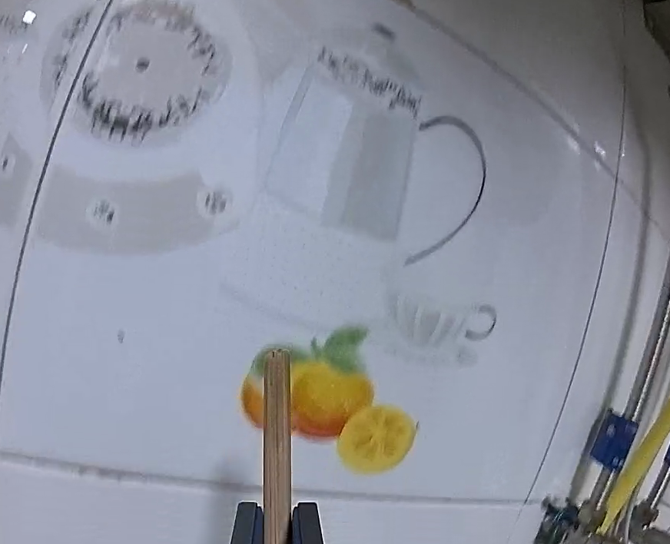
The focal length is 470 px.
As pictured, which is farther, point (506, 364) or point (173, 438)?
point (506, 364)

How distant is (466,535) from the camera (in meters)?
0.265

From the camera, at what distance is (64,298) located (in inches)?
6.05

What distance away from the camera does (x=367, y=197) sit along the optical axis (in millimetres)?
210

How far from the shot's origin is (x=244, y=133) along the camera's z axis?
182 mm

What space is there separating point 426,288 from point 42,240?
0.170 m

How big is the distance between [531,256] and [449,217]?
6.8 centimetres

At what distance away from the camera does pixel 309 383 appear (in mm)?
203

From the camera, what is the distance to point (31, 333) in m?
0.148

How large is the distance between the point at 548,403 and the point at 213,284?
0.234 meters

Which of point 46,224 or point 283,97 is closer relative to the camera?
point 46,224

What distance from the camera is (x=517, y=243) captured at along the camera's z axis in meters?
0.258

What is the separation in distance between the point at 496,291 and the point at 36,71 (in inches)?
9.51

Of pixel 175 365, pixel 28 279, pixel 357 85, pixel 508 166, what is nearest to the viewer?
pixel 28 279

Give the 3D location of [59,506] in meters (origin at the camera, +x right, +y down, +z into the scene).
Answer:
(-0.113, 0.092, 0.153)

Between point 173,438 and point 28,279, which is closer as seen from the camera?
point 28,279

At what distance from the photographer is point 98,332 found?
0.160 meters

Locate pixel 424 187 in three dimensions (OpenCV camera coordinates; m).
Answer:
(0.043, -0.042, 0.224)

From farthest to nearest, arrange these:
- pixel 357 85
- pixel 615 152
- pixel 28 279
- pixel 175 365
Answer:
pixel 615 152, pixel 357 85, pixel 175 365, pixel 28 279

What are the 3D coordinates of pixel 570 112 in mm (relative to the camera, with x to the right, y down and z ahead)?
(156, -115, 279)

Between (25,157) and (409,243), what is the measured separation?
0.167 m

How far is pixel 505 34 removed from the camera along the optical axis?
24.8 cm

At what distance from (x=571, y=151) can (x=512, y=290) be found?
0.109m
